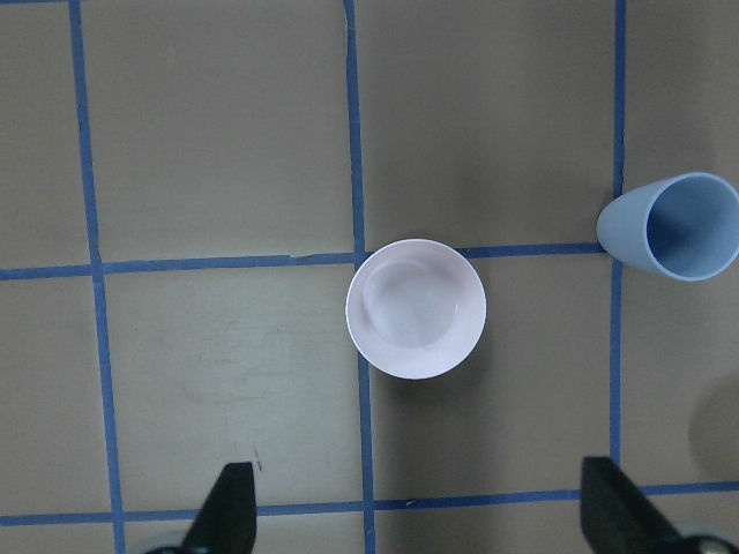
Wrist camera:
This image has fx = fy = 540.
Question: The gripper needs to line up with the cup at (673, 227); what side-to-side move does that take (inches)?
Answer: Close to 9.7 inches to the right.

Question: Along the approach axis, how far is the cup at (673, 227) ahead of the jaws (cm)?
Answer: 31.4 centimeters ahead.

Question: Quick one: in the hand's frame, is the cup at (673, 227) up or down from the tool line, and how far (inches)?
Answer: It's 2.6 inches up in the gripper's frame.

